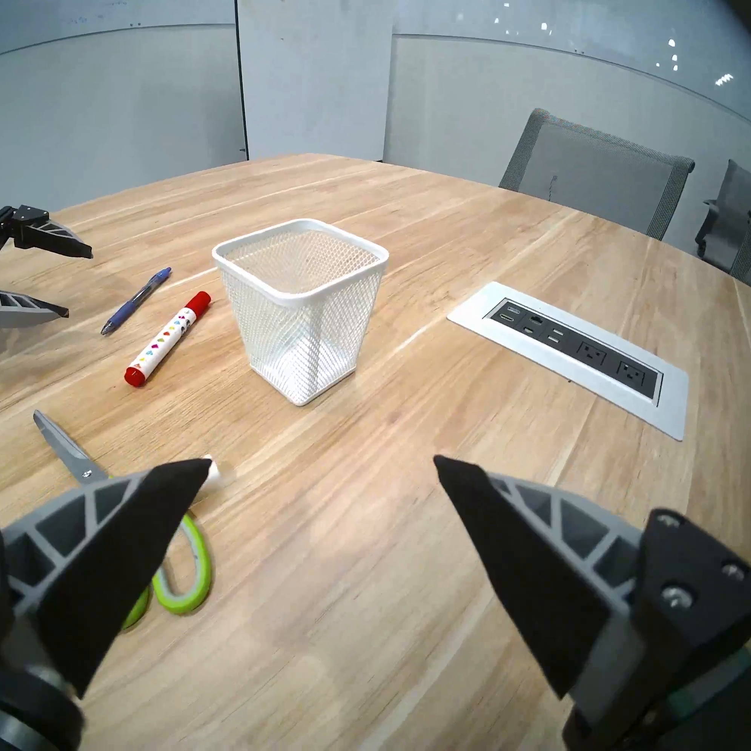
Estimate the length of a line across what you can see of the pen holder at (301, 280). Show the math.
True size ~ 13.2 cm
Opposite edges: (288, 222), (342, 377)
Apparent size = sqrt((342 - 288)**2 + (377 - 222)**2) = 164 px
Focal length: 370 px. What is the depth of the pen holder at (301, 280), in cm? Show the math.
Depth = focal length * true size / apparent size = 370 * 13.2 / 164 = 29.8 cm
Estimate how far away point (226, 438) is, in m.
0.269
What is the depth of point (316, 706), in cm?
14.9
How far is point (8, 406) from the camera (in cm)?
28.6
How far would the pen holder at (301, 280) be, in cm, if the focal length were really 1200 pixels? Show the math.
Depth = focal length * true size / apparent size = 1200 * 13.2 / 164 = 96.6 cm
